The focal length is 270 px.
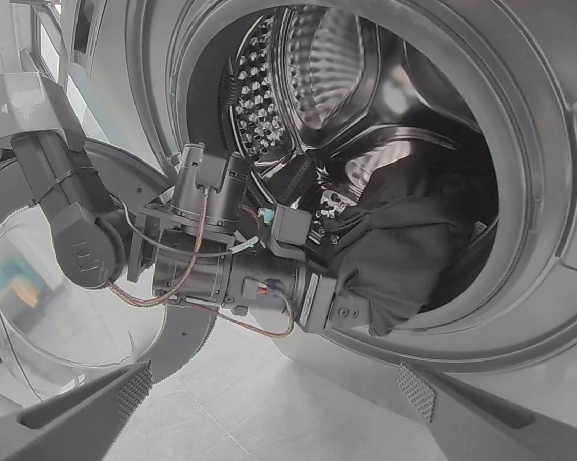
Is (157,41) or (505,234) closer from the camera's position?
(505,234)

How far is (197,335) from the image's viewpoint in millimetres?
397

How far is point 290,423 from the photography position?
49.1 cm

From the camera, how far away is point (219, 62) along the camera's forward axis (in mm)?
203

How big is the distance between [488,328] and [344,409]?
41.7 centimetres

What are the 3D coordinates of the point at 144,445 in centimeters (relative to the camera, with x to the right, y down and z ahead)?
(-38.4, 59.6, 53.8)

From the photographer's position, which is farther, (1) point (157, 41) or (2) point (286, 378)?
(2) point (286, 378)

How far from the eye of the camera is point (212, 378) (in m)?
0.676

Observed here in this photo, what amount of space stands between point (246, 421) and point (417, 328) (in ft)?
1.664

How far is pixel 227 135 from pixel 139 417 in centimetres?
84.6

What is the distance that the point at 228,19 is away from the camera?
0.135m

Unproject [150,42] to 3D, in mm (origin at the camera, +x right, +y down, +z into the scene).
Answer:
(-123, -173, 192)

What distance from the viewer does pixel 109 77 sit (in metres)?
0.268

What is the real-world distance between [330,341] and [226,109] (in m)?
0.346

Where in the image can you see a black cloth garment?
(410,249)

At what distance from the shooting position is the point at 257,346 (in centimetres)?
71.5

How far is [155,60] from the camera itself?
20.8 centimetres

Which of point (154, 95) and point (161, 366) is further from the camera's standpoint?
point (161, 366)
